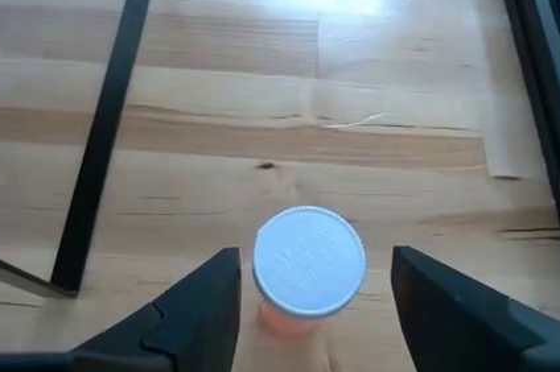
What's the left-right and up-down distance between where the gripper is pointing and the white cap at (308, 247) (mm)? Roughly is fine.
=> Left 5 millimeters and up 9 millimeters.
Give me the range from the camera to the white cap at (308, 247).
A) 181 millimeters
B) 100 millimeters
=> B
